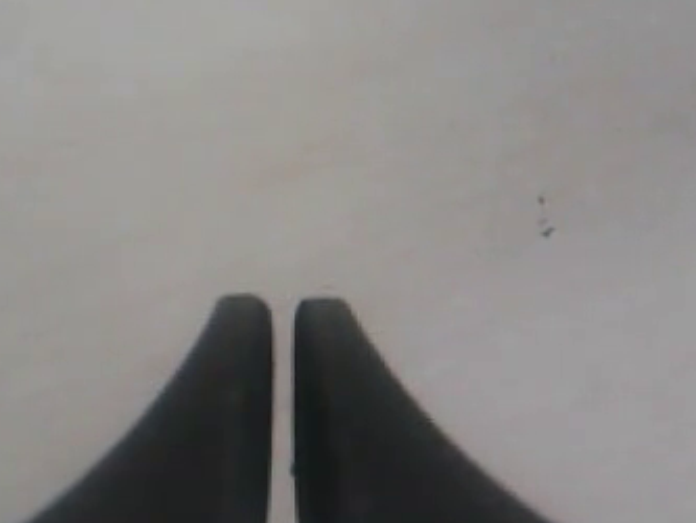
Q: Who's farther from the camera here, the point at <189, 521> or the point at <665, 293>?
A: The farther one is the point at <665, 293>.
Q: Estimate how far the point at <61, 262> lies from the point at <189, 521> in the physical scene.
A: ~0.193m
Q: How far off is the point at <63, 134> from whoever took this picture?
A: It's roughly 0.257m from the lens.
Q: How far into the scene is the point at <573, 9>, counting from the camera?
A: Roughly 0.292m.
Q: Give the depth of the point at <61, 262> relative to the camera.
A: Maybe 0.256m.
